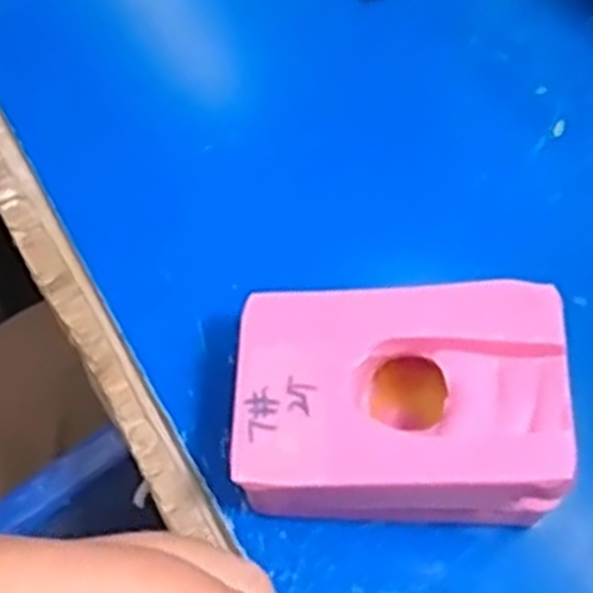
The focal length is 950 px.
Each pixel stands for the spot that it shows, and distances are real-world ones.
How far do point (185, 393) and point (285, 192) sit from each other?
6.7 centimetres

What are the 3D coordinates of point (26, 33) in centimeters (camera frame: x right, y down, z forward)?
(-8.2, -8.0, 28.6)

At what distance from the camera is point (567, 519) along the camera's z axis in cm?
23.0

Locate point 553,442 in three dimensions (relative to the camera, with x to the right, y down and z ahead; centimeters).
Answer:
(5.1, 2.9, 19.0)

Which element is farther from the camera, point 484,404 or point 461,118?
point 461,118

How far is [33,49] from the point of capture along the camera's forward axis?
28.4 centimetres

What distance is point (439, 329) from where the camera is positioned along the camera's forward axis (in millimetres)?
206

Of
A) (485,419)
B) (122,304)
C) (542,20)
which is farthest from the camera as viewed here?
(542,20)

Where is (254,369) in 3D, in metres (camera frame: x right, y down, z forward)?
(-0.009, 0.016, 0.211)

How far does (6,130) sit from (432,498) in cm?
15.9

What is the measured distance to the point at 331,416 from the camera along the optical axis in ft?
0.667

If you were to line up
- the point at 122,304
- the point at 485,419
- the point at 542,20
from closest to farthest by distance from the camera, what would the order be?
1. the point at 485,419
2. the point at 122,304
3. the point at 542,20

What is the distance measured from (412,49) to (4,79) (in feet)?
0.406

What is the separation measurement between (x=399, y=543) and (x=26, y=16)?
7.47 inches

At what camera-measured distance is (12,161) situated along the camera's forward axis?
267 mm

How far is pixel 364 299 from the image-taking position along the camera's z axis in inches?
8.38

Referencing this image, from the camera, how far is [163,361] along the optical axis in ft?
0.785

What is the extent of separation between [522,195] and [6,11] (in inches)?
6.48

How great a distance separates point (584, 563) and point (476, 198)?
0.333ft

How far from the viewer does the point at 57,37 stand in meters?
0.286

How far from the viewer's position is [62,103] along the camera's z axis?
0.904 ft

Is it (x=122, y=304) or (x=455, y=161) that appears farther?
(x=455, y=161)

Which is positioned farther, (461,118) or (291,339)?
(461,118)
